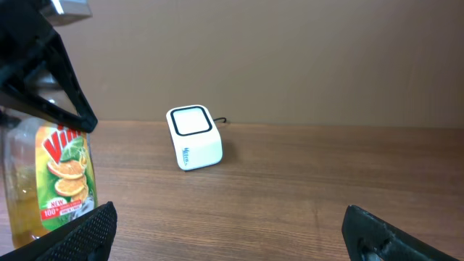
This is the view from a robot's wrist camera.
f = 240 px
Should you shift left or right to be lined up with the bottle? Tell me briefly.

From what I can see, left.

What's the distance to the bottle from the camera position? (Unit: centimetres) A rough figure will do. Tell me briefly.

Approximately 17 centimeters.

